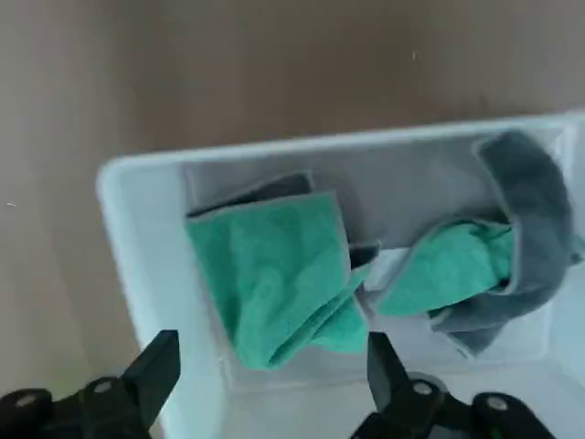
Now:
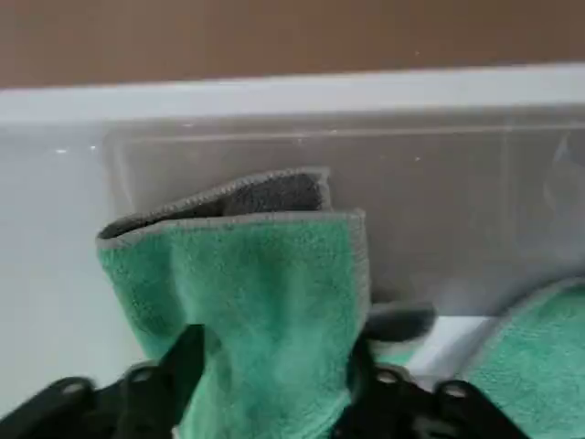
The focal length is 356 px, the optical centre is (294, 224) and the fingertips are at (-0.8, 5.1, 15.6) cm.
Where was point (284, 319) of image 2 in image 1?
[298, 256]
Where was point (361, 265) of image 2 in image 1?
[338, 221]
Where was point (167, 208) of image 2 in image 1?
[220, 200]
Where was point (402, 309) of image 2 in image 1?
[360, 244]
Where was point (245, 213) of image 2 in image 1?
[269, 198]
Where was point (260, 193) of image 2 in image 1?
[275, 187]
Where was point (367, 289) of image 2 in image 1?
[344, 234]
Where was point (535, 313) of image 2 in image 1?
[429, 241]
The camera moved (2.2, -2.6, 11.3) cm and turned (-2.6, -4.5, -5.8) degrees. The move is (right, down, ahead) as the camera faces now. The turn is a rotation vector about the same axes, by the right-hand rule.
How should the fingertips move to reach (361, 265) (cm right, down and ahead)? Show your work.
Match in image 1: (338, 221)
Lens distortion: small
With the camera's turn undone = (338, 221) rotated by (2.6, 4.5, 5.8) degrees = (368, 211)
Disparity in y = 211 - 265 = -54 px
Pixels from centre = 211 - 224 = -13 px
Depth = (focal length × move down - pixels from centre × move ahead) / disparity = (356 × (-2.6) - (-13) × 11.3) / (-54) = (-925.6 - (-146.9)) / (-54) = -778.7 / (-54) = 14.4 cm
Right of the camera = (x - centre x) × depth / focal length = (361 - 294) × 14.4 / 356 = 2.7 cm
Down from the camera = (y - centre y) × depth / focal length = (265 - 224) × 14.4 / 356 = 1.7 cm
From the fingertips = (right, down, depth) - fingertips = (2.7, 1.7, 14.4) - (-0.8, 5.1, 15.6) = (3.5, -3.4, -1.2) cm
Between the fingers? no
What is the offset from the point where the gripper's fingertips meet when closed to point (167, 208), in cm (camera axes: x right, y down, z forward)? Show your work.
Match in image 1: (220, 200)
Lens distortion: small
With the camera's turn undone = (220, 200) rotated by (2.6, 4.5, 5.8) degrees = (252, 178)
Disparity in x = 252 - 167 = 85 px
Pixels from centre = 252 - 294 = -42 px
Depth = (focal length × move right - pixels from centre × move ahead) / disparity = (356 × 2.2 - (-42) × 11.3) / 85 = (783.2 - (-474.6)) / 85 = 1257.8 / 85 = 14.8 cm
Right of the camera = (x - centre x) × depth / focal length = (167 - 294) × 14.8 / 356 = -5.3 cm
Down from the camera = (y - centre y) × depth / focal length = (208 - 224) × 14.8 / 356 = -0.7 cm
From the fingertips = (right, down, depth) - fingertips = (-5.3, -0.7, 14.8) - (-0.8, 5.1, 15.6) = (-4.5, -5.8, -0.8) cm
Between the fingers? no
